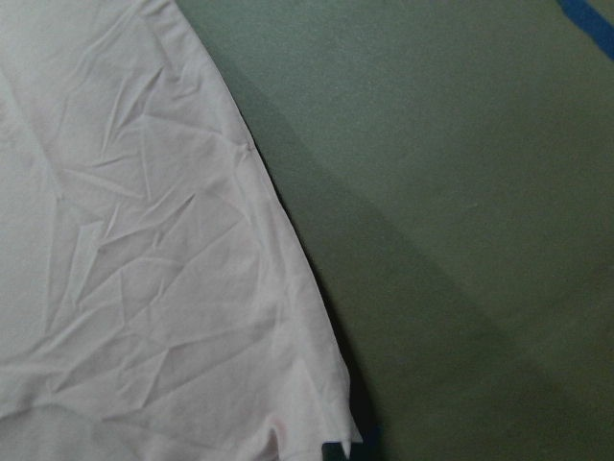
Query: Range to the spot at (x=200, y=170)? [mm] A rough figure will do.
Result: ~229 mm.
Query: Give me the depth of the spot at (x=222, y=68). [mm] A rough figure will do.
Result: ~236 mm.
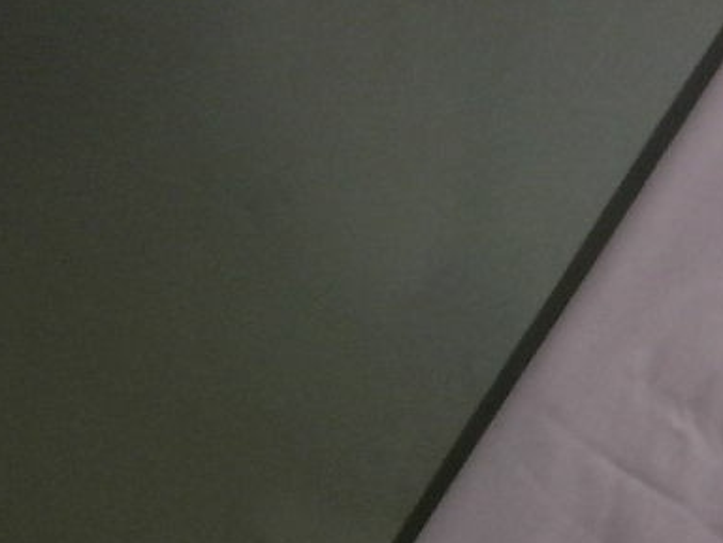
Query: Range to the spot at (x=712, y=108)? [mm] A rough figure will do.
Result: ~223 mm.
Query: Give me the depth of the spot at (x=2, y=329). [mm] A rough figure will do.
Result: ~196 mm.
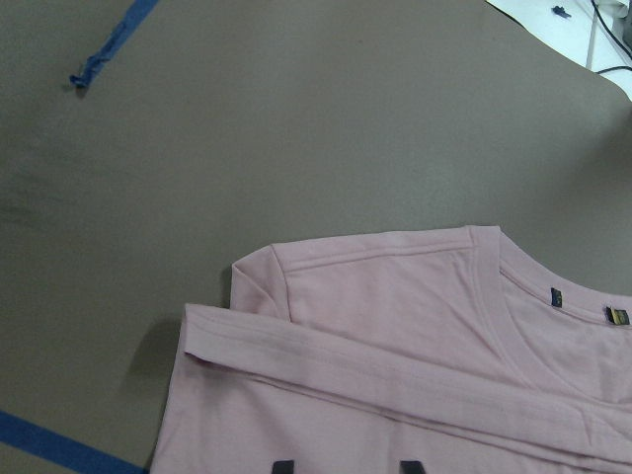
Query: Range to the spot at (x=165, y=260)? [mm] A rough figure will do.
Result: ~217 mm.
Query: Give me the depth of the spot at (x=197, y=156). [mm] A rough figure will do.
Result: ~239 mm.
